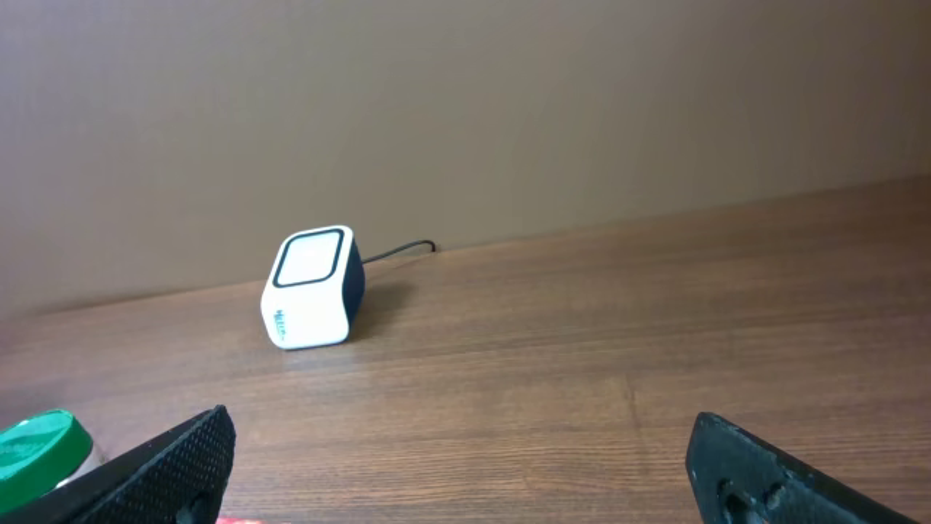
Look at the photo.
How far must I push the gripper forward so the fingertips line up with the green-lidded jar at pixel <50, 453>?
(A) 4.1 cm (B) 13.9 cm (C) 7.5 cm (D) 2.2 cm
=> (B)
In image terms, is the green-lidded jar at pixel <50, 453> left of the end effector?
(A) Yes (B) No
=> (A)
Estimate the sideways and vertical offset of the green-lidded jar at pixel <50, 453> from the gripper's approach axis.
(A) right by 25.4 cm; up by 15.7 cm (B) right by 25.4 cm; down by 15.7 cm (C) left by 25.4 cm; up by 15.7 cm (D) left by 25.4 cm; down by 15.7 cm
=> (D)
